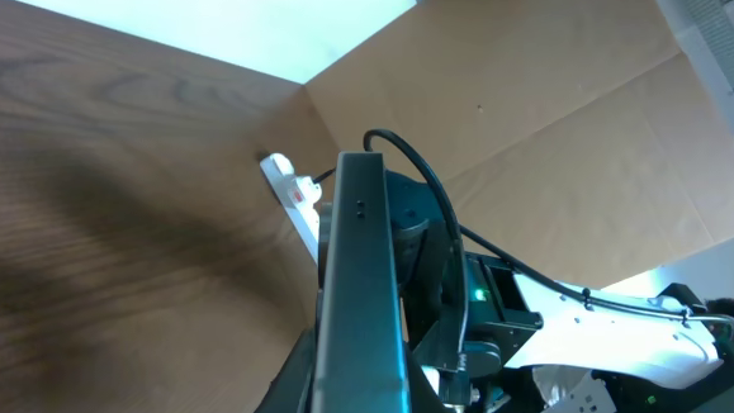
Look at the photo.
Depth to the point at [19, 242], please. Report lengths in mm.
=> 311 millimetres
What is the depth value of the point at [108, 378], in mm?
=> 321 millimetres
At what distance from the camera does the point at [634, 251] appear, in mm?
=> 954 millimetres
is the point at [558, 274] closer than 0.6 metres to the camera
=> nope
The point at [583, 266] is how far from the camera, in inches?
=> 38.9 inches
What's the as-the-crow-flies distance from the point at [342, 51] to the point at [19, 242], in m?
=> 0.901 metres
